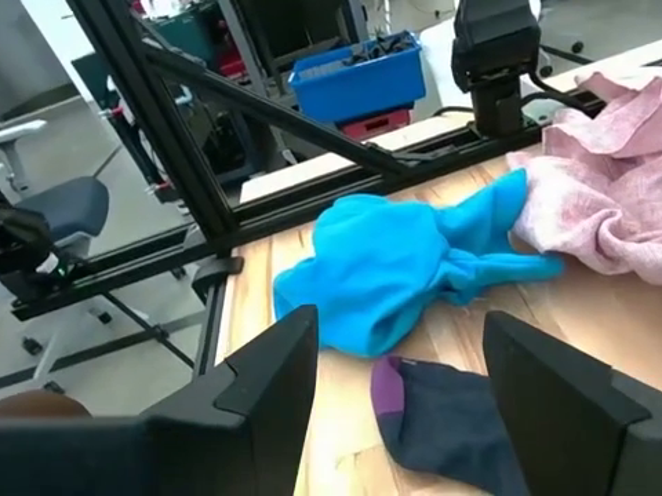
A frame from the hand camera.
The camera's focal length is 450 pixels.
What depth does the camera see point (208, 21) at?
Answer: Approximately 2.176 meters
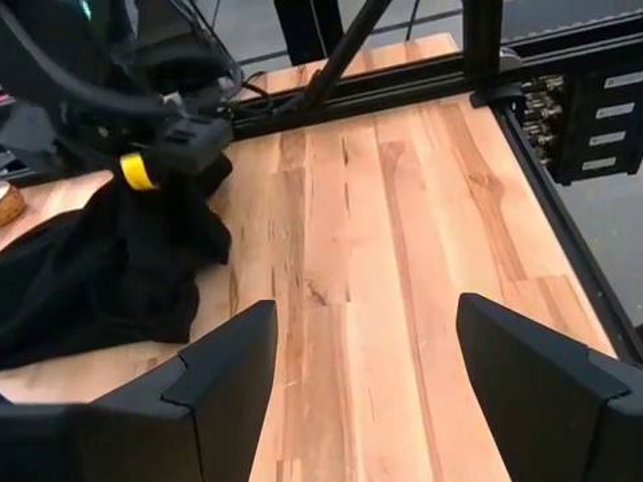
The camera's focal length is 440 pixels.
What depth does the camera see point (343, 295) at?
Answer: Approximately 0.398 meters
